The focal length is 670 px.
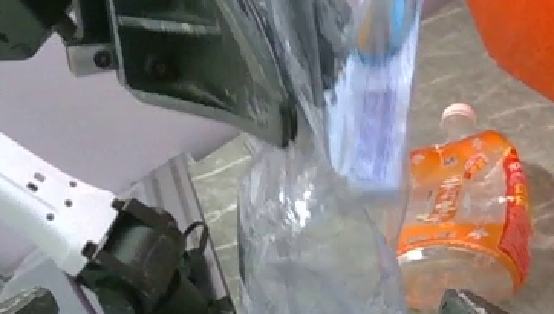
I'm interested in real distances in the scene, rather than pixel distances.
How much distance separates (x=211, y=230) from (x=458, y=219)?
0.313 m

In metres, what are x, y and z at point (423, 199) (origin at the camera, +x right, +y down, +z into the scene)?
(0.121, 0.036, 0.551)

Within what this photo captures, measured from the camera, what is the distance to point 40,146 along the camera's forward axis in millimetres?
811

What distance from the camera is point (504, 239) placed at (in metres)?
0.462

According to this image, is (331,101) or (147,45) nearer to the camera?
(331,101)

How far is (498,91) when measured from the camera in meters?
0.674

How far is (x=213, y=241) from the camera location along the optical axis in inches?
28.14

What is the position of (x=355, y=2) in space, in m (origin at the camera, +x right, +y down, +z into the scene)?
(0.017, -0.034, 0.150)

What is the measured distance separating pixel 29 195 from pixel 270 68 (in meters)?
0.397

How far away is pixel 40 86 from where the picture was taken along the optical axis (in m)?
0.772

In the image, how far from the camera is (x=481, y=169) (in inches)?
21.25

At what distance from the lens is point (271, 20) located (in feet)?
0.526

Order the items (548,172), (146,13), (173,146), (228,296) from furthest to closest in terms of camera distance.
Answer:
(173,146), (228,296), (548,172), (146,13)

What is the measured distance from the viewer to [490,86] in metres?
0.684

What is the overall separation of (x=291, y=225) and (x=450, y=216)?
0.366 m

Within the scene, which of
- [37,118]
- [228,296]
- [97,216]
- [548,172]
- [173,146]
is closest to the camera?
[97,216]

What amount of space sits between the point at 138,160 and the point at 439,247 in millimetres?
492

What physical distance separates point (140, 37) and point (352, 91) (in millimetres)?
85

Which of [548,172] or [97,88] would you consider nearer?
[548,172]

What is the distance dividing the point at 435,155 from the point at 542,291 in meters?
0.148

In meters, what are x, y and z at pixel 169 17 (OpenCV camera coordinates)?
(-0.033, -0.042, 0.207)

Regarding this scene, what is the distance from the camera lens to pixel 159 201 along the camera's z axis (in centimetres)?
81.8

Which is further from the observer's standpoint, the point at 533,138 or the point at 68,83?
the point at 68,83
